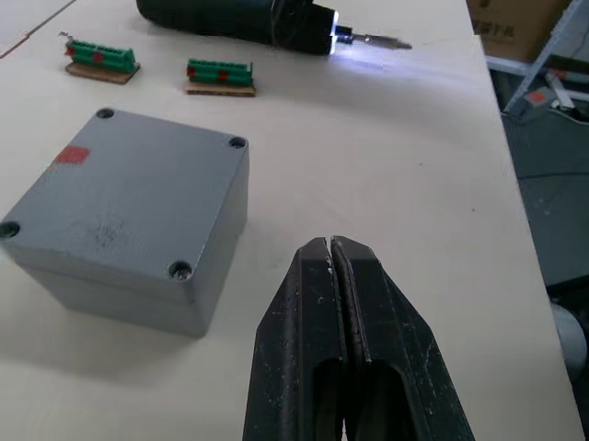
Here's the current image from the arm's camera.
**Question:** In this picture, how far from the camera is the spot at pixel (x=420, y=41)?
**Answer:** 36.9cm

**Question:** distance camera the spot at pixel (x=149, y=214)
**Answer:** 13.3cm

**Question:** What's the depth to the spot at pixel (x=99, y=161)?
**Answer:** 14.6cm

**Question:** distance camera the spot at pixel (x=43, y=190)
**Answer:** 13.4cm

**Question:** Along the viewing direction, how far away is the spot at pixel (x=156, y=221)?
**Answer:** 13.1cm

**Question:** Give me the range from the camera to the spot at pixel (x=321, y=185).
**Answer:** 22.9cm

